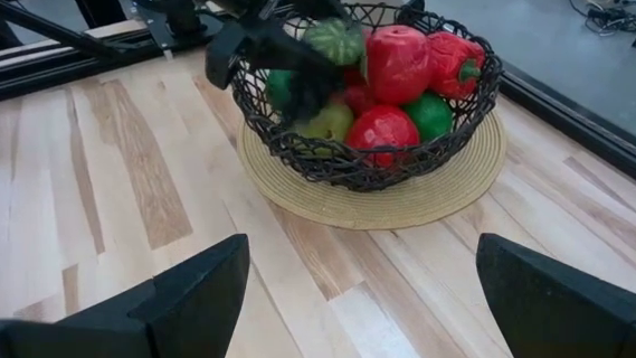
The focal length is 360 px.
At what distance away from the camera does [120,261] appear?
386 millimetres

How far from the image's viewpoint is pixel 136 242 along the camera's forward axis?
401 millimetres

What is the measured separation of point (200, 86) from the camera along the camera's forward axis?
604 millimetres

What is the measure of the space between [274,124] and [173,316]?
297mm

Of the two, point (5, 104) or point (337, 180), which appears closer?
point (337, 180)

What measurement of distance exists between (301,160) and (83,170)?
1.014ft

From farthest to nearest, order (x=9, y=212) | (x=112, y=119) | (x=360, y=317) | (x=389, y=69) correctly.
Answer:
1. (x=112, y=119)
2. (x=9, y=212)
3. (x=389, y=69)
4. (x=360, y=317)

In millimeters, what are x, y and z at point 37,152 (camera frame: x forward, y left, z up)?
(510, 388, 36)

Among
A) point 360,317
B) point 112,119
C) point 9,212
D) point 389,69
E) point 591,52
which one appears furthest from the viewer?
point 591,52

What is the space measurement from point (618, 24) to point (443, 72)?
294.1cm

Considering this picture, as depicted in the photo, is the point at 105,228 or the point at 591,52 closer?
the point at 105,228

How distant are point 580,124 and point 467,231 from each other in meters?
0.246

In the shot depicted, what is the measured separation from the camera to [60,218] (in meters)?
0.430

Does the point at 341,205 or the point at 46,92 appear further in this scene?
the point at 46,92

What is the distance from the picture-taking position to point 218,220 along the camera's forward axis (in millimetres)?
416

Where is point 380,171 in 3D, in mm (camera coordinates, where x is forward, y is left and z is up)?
(365, -64, 7)

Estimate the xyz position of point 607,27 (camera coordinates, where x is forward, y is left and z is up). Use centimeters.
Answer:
(243.2, -201.7, 105.6)

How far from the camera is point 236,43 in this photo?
0.285 m

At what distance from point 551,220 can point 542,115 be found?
190 mm

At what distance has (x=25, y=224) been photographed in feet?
1.397

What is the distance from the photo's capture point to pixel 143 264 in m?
0.382

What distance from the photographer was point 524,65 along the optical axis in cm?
217.8

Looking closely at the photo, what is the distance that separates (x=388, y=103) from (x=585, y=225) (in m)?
0.257
